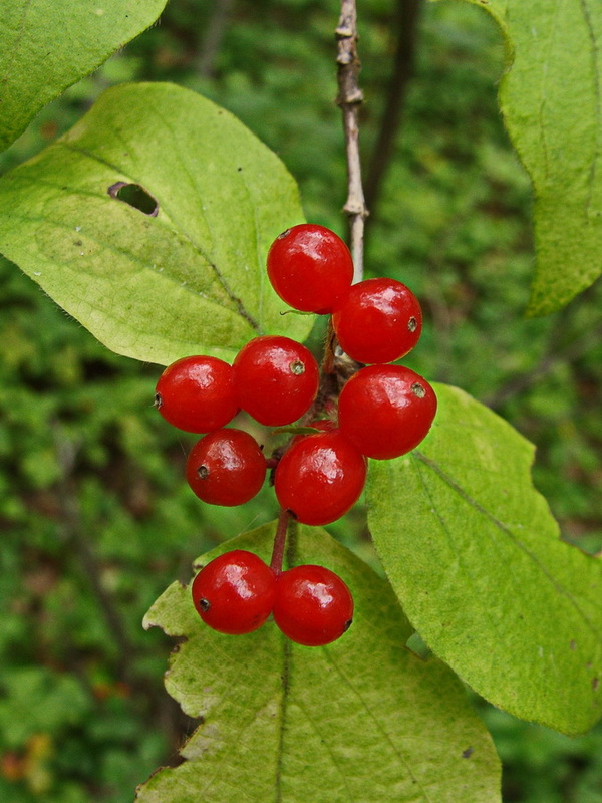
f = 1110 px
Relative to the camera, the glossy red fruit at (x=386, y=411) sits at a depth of 8.0 centimeters.
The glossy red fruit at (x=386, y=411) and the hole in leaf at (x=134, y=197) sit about 3.2 centimeters from each other.
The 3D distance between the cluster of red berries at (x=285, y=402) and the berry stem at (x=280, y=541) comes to 1.2 centimeters.
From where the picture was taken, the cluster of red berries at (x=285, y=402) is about 8.2 centimeters away.
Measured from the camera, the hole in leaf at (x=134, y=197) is 9.5 centimeters away.
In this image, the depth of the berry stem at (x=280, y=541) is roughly 8.7 centimeters.
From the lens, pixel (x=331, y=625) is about 8.2 centimeters away.
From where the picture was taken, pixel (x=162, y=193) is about 9.6 centimeters away.
